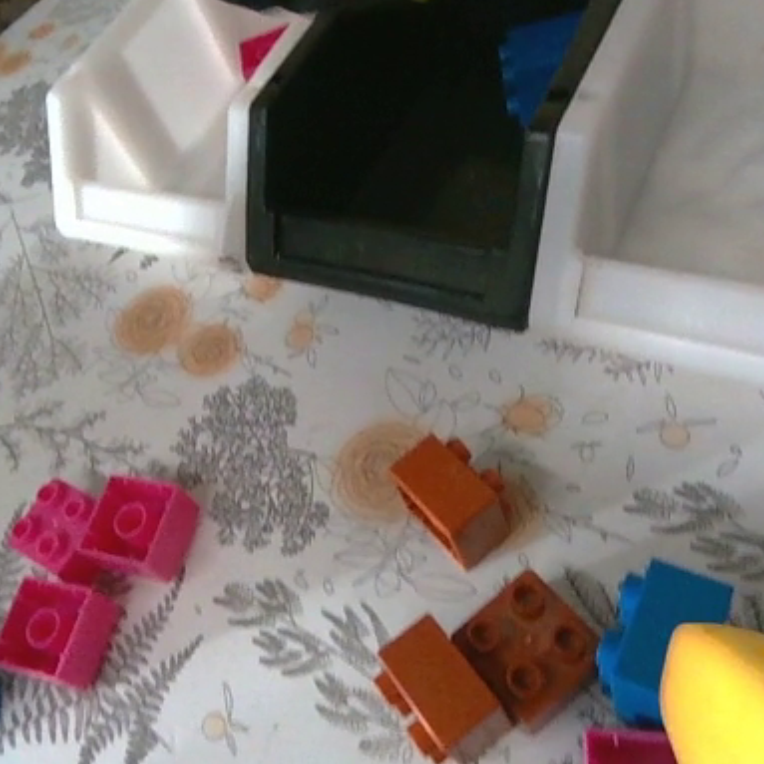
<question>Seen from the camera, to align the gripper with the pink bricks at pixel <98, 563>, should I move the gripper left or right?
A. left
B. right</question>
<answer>A</answer>
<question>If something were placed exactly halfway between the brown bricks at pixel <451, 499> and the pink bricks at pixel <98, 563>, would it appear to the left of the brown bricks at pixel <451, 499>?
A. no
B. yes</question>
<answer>B</answer>
